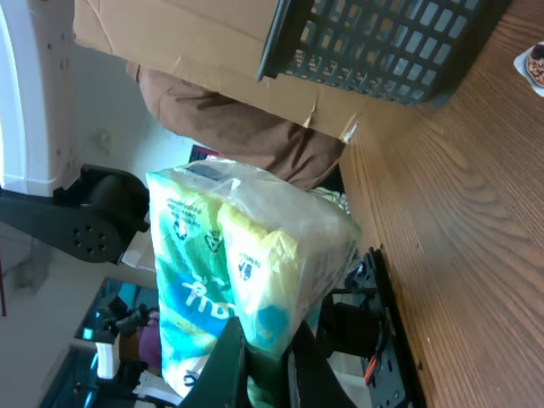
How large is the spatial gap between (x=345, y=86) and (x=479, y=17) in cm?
19.1

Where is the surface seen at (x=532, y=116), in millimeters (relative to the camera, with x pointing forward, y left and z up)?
(373, -271, 91)

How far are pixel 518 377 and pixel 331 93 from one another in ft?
2.310

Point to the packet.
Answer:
[238, 262]

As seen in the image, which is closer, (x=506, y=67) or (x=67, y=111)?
(x=67, y=111)

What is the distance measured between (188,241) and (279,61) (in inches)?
17.33

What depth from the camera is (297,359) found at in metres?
0.071

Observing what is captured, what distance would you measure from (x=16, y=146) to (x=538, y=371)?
479 millimetres

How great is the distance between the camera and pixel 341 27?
462 millimetres

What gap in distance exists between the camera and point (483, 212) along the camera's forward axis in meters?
0.398

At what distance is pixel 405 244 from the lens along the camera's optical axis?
1.740 feet

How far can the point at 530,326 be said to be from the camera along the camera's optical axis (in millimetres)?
305

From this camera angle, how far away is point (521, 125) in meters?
0.383

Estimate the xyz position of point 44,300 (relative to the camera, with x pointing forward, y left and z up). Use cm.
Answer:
(398.5, 245.0, -104.6)

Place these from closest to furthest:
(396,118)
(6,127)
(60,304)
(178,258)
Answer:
(178,258) < (6,127) < (396,118) < (60,304)

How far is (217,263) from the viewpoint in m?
0.091

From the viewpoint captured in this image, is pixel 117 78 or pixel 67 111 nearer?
pixel 67 111

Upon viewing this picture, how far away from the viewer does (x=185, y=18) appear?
2.372 feet
